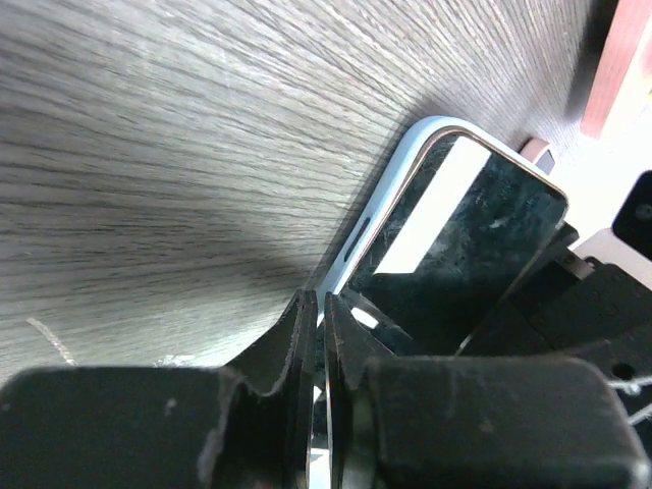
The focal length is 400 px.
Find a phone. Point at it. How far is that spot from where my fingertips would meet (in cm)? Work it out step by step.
Where the fingertips would meet: at (318, 295), depth ≈ 14.9 cm
Phone: at (458, 216), depth ≈ 16.9 cm
Ahead = object depth - fingertip depth = 16.9 - 14.9 = 2.0 cm
Right of the fingertips ≈ 5.9 cm
Down from the fingertips ≈ -3.1 cm
Total distance = sqrt(ahead^2 + right^2 + down^2) = sqrt(2.0^2 + 5.9^2 + (-3.1)^2) = 7.0 cm
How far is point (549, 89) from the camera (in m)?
0.226
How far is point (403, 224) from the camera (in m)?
0.153
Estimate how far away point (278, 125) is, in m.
0.096
